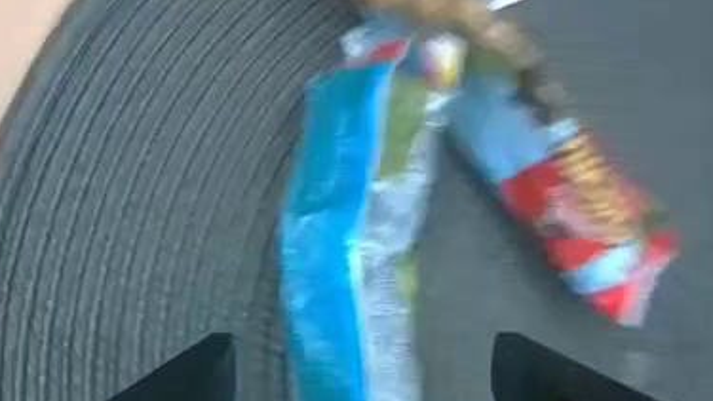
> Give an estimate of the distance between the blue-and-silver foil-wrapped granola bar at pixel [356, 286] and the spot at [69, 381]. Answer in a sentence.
It's about 7.7 cm.
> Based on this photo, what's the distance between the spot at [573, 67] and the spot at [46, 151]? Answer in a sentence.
It comes to 16.1 cm.
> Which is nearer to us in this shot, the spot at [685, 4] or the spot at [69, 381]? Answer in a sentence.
It looks like the spot at [69, 381] is nearer.
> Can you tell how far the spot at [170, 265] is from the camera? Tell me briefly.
Around 16.0 cm.
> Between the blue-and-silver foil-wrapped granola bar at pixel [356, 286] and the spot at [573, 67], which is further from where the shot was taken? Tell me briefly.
The spot at [573, 67].
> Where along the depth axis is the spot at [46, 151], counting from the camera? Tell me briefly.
Somewhere near 15.4 cm.
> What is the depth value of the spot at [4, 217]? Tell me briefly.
14.9 cm.
